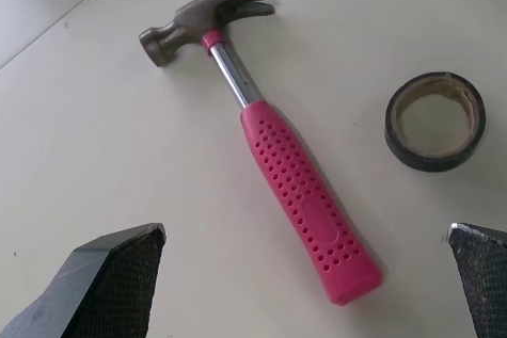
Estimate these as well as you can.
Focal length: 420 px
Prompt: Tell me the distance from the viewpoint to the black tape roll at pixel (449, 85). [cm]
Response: About 18.2 centimetres.

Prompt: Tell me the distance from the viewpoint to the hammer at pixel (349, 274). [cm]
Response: About 16.5 centimetres.

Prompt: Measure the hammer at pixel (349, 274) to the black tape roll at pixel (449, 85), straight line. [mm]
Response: About 94 millimetres.

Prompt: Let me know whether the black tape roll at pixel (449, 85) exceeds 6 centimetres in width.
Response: Nope.

